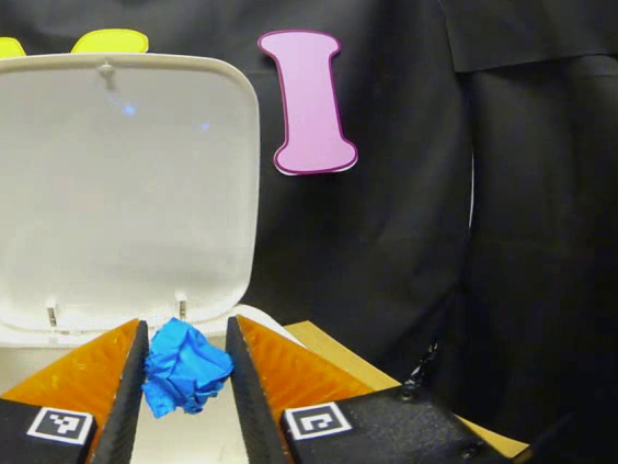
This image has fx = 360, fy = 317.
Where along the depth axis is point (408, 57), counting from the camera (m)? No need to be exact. 0.64 m
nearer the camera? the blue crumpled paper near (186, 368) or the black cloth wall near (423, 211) the blue crumpled paper
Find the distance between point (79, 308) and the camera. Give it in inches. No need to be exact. 7 in
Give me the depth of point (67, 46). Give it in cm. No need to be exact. 37 cm
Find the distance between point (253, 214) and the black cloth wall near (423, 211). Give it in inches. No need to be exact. 20 in
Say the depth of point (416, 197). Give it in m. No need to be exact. 0.66 m
